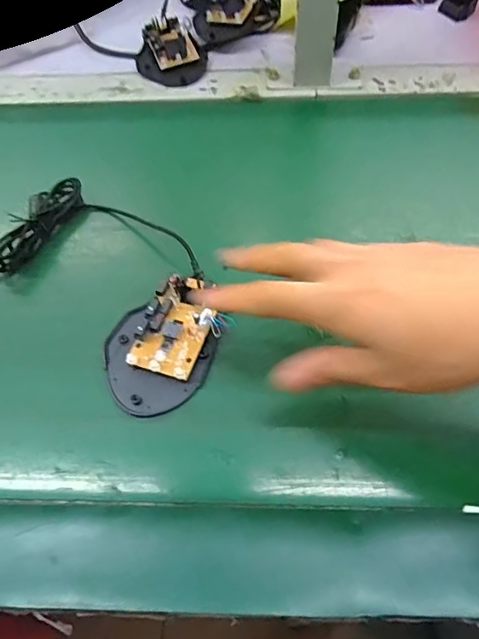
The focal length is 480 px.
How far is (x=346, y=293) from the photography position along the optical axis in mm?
236

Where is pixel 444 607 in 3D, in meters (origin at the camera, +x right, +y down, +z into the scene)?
(0.104, 0.147, 0.247)

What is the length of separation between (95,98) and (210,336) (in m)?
0.325

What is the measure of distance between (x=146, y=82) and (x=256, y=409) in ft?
1.251

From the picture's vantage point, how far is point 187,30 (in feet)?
1.769

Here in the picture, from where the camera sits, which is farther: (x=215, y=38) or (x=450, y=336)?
(x=215, y=38)

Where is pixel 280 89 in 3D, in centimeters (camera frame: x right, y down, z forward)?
(4.2, -23.6, 49.5)

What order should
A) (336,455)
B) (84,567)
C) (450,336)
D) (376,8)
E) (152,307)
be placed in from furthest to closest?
(376,8) > (152,307) > (336,455) > (84,567) > (450,336)

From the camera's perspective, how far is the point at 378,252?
0.256 metres

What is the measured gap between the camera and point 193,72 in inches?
20.39

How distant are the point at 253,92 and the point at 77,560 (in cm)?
43.9

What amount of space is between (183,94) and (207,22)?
0.357 feet

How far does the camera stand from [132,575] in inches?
10.51

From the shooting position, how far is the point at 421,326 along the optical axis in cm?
21.2

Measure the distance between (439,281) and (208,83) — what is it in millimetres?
395

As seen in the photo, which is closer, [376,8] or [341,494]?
[341,494]

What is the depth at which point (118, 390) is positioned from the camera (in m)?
0.318

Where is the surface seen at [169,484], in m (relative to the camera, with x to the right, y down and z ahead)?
(-0.043, 0.100, 0.293)

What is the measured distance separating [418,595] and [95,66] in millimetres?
565

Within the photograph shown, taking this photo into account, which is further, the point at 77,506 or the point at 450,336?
the point at 77,506

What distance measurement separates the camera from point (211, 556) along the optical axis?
272mm

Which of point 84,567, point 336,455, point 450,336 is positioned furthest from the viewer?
point 336,455

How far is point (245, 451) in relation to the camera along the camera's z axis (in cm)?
30.3
